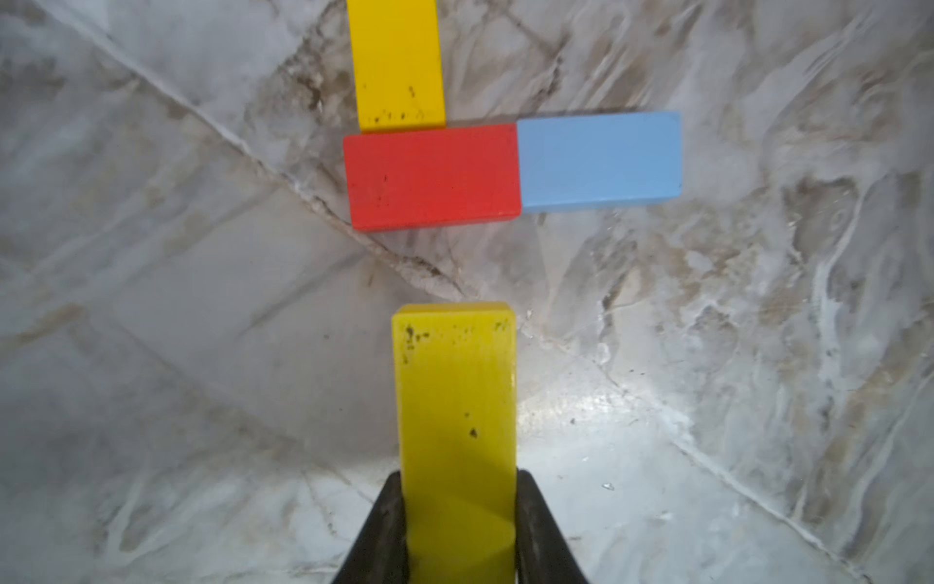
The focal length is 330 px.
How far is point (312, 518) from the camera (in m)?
0.132
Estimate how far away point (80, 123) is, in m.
0.114
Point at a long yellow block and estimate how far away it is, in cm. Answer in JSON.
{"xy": [455, 394], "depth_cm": 7.6}
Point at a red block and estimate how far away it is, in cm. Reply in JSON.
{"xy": [435, 177], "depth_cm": 10.9}
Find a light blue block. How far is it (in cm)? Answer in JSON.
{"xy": [600, 158], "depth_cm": 11.4}
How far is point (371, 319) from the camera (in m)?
0.126
